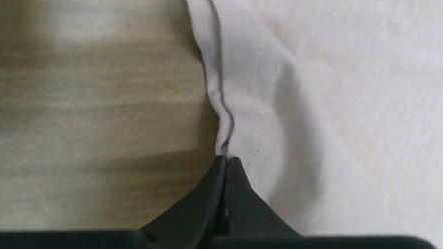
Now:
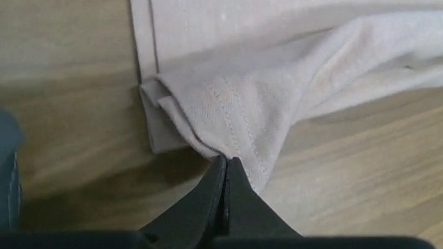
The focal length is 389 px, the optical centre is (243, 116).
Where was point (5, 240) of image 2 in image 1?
on the gripper
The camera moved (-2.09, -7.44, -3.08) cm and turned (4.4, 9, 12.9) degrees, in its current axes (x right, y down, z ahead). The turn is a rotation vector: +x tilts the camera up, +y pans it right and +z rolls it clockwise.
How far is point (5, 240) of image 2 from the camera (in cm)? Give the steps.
Same point in image 1: it moves with the camera, so can't triangulate
Estimated depth ≈ 3.3 cm
